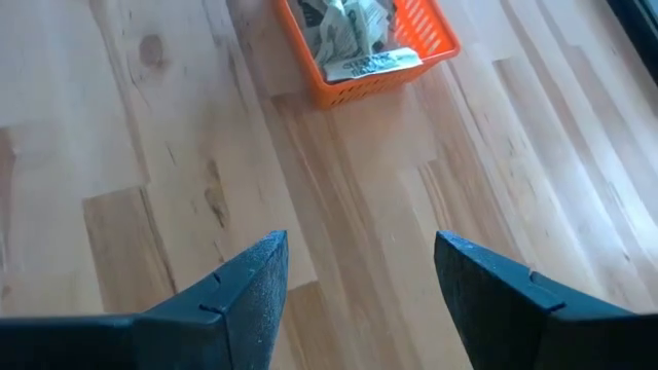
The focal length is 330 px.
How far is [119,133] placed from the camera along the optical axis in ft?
0.766

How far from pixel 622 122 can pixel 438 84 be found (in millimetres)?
201

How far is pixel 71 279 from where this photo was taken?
20.6 centimetres

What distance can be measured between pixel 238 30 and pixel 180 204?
0.149 metres

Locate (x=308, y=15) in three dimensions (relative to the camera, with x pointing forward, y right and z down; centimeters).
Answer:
(24.3, -1.9, -12.5)

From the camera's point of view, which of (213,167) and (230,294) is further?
(213,167)

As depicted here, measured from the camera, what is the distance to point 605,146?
1.050ft

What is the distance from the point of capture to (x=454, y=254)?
91 millimetres

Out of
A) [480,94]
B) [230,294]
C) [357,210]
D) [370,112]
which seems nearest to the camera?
[230,294]

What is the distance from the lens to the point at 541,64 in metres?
0.331

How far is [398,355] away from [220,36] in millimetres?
279

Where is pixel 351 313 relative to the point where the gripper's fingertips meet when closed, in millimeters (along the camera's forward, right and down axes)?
(126, 1, 71)

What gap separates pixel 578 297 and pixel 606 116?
35.9 centimetres

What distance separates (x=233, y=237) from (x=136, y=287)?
6.7 centimetres

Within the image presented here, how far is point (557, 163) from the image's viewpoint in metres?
0.304

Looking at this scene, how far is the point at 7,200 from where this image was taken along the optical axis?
0.209 m

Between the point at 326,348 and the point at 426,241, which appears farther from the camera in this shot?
the point at 426,241

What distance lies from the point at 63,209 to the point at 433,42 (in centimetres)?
28.4

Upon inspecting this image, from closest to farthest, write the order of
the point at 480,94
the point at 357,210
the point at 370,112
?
the point at 357,210 < the point at 370,112 < the point at 480,94

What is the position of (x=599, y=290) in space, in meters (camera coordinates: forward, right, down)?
(0.280, 0.224, 0.088)

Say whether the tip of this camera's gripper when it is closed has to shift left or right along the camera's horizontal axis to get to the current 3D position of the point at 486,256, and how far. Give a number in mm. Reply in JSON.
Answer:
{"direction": "right", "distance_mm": 28}

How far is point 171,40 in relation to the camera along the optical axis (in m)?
0.259

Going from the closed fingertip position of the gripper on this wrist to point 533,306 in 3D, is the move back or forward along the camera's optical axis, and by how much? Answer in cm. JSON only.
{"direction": "back", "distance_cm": 4.7}

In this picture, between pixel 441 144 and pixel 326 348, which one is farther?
pixel 441 144

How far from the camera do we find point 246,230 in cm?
23.4

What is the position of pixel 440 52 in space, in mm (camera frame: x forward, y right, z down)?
(251, 80, -101)

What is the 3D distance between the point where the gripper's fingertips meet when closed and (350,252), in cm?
14.0
